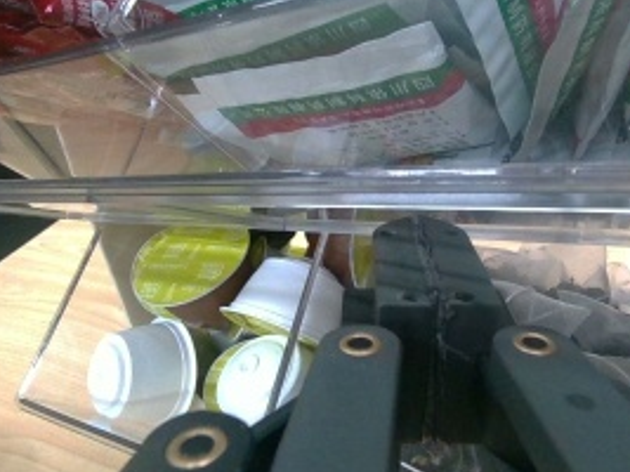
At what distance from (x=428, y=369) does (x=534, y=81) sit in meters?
0.07

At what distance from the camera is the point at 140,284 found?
229mm

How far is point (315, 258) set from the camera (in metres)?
0.20

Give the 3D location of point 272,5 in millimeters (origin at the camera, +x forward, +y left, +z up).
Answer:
(90, 7, 40)

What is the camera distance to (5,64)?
0.450ft

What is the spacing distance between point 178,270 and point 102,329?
5.9 centimetres

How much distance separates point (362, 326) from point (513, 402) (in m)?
0.02

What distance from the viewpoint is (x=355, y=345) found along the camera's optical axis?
74 millimetres

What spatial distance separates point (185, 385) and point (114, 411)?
0.101ft

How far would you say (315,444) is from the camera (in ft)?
0.18

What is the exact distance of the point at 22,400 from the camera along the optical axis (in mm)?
233

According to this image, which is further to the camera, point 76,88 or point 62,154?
point 62,154

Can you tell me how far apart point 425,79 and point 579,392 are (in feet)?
0.21

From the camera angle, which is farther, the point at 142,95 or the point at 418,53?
the point at 142,95

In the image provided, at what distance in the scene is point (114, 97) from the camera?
0.15 metres

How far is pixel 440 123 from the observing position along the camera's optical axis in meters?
0.12

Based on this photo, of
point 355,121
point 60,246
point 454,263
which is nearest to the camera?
point 454,263

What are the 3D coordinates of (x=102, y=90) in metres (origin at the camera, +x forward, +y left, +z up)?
(0.144, 0.056, 0.039)

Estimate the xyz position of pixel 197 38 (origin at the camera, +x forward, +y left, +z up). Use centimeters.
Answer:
(10.5, 2.3, 3.9)

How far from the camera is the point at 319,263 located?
19.7 cm

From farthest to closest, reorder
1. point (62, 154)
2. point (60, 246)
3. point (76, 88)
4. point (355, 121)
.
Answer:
1. point (60, 246)
2. point (62, 154)
3. point (76, 88)
4. point (355, 121)

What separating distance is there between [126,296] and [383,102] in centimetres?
19.4

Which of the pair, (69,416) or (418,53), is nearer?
(418,53)
